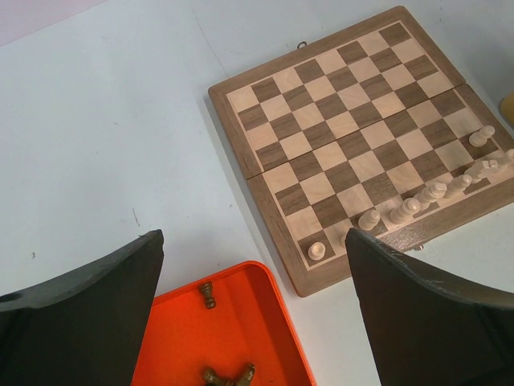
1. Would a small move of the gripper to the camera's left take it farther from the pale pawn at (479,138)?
yes
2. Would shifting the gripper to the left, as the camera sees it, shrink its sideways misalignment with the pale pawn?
no
